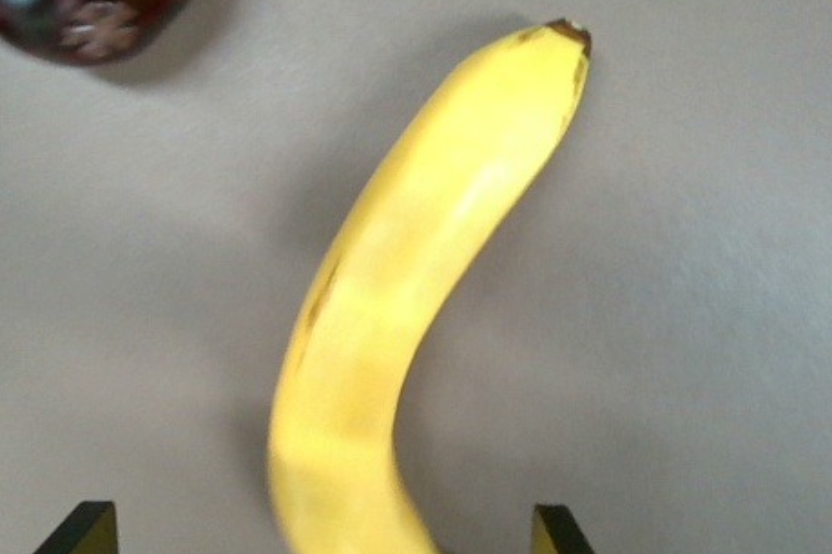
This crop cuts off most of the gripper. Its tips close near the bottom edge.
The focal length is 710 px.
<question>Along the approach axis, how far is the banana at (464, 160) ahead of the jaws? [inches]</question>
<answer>1.1 inches</answer>
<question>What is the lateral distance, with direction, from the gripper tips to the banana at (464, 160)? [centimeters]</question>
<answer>right: 3.5 centimeters</answer>
